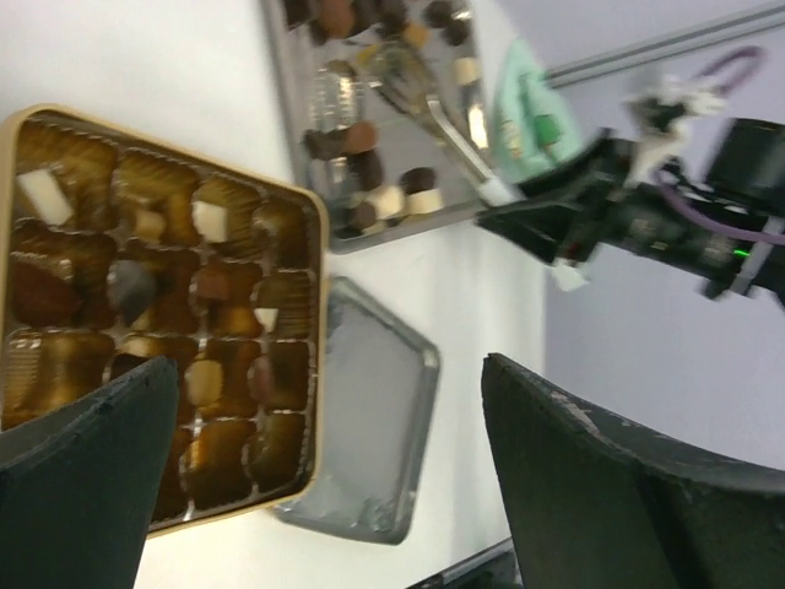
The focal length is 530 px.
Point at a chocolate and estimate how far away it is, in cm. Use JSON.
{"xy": [418, 180], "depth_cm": 50.8}
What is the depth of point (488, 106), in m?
0.676
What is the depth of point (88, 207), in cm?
24.0
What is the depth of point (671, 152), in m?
0.384
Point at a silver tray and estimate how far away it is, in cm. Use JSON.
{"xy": [382, 368], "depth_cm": 46.4}
